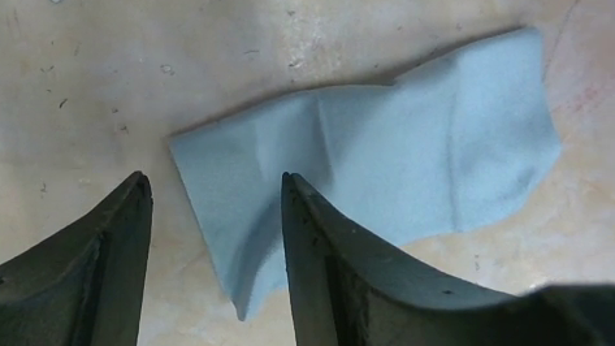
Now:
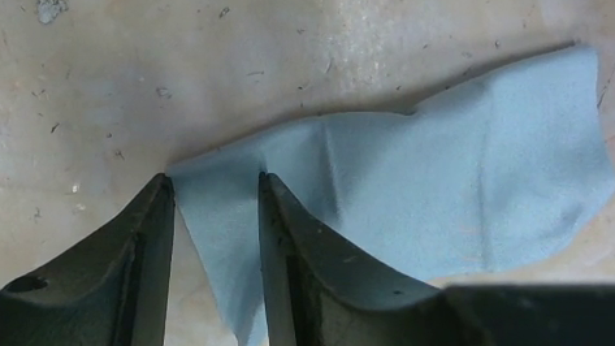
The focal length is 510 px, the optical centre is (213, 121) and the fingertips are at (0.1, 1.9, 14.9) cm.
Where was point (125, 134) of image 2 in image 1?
[130, 109]
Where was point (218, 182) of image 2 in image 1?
[216, 153]
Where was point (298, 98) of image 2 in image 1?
[289, 74]
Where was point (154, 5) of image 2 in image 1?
out of view
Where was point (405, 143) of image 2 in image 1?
[386, 113]
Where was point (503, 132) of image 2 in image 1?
[467, 104]
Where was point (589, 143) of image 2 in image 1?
[537, 114]
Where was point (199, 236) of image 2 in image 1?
[199, 205]
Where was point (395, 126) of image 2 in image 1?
[378, 97]
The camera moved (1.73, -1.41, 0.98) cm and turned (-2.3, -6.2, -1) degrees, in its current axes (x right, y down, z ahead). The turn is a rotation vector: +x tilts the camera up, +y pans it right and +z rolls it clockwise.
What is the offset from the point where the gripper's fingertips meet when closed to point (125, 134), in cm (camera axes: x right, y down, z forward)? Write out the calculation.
Same point in image 1: (130, 109)
Lens distortion: small
With the camera's turn undone = (130, 109) rotated by (2.3, 6.2, 1) degrees = (186, 88)
Disparity in x = 186 - 125 = 61 px
Pixels from centre = 186 - 213 = -27 px
Depth = (focal length * move right - pixels from centre * move ahead) / disparity = (510 * 1.73 - (-27) * 0.98) / 61 = (882.3 - (-26.46)) / 61 = 908.76 / 61 = 14.9 cm
Right of the camera = (x - centre x) * depth / focal length = (125 - 213) * 14.9 / 510 = -2.6 cm
Down from the camera = (y - centre y) * depth / focal length = (134 - 121) * 14.9 / 510 = 0.4 cm
Offset = (right, down, depth) - fingertips = (-2.6, 0.4, 14.9) - (0.1, 1.9, 14.9) = (-2.7, -1.5, 0.0) cm
Would closing now pinch that exact spot? maybe
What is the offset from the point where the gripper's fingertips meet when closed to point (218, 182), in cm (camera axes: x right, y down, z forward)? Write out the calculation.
Same point in image 1: (216, 153)
Lens distortion: small
With the camera's turn undone = (216, 153) rotated by (2.3, 6.2, 1) degrees = (271, 133)
Disparity in x = 271 - 218 = 53 px
Pixels from centre = 271 - 213 = 58 px
Depth = (focal length * move right - pixels from centre * move ahead) / disparity = (510 * 1.73 - 58 * 0.98) / 53 = (882.3 - 56.84) / 53 = 825.46 / 53 = 15.6 cm
Right of the camera = (x - centre x) * depth / focal length = (218 - 213) * 15.6 / 510 = 0.2 cm
Down from the camera = (y - centre y) * depth / focal length = (182 - 121) * 15.6 / 510 = 1.9 cm
Offset = (right, down, depth) - fingertips = (0.2, 1.9, 15.6) - (0.1, 1.9, 14.9) = (0.1, 0.0, 0.7) cm
Would closing now pinch that exact spot? yes
